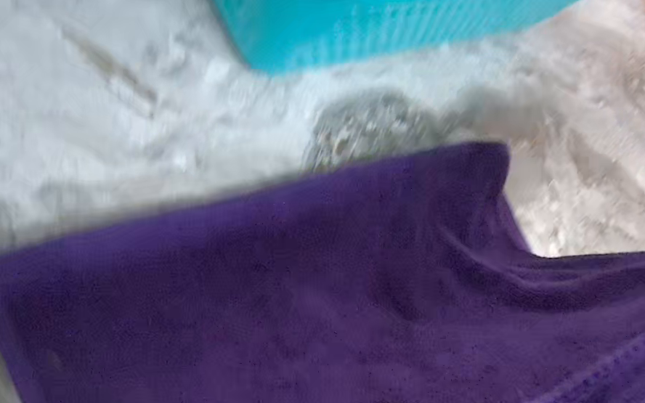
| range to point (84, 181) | 21.9 centimetres. |
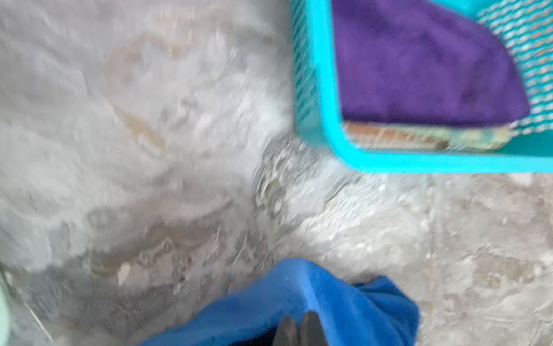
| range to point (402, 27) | 31.7 centimetres. |
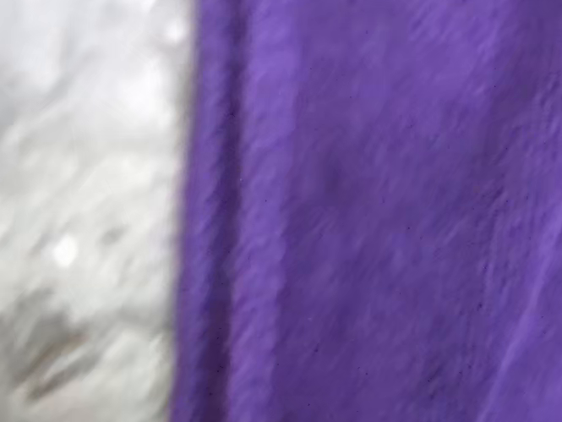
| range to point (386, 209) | 8.4 centimetres. |
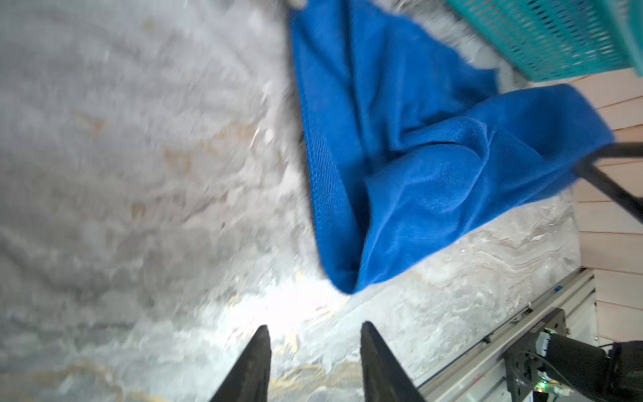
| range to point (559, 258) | 41.4 centimetres. |
